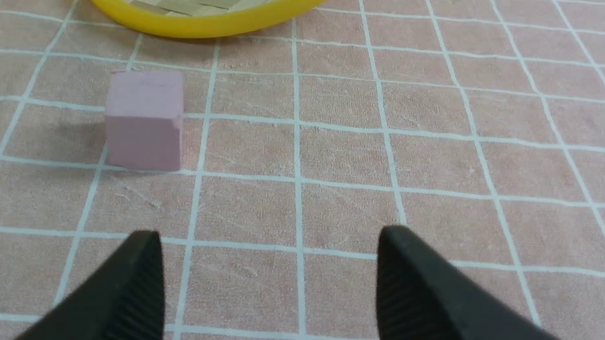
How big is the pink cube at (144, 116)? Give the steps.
Real span ≈ 4.7 cm
Endpoints: (144, 71), (144, 169)
Span in pixels = 169 − 71 = 98 px
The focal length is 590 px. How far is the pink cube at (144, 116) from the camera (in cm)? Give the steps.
Distance = focal length × real span ÷ span in pixels = 590 × 4.7 ÷ 98 = 28.3 cm
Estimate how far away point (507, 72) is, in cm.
36.1
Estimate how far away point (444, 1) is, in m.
0.418
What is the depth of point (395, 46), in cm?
37.5
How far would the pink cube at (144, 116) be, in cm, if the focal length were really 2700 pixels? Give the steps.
Distance = focal length × real span ÷ span in pixels = 2700 × 4.7 ÷ 98 = 129.5 cm
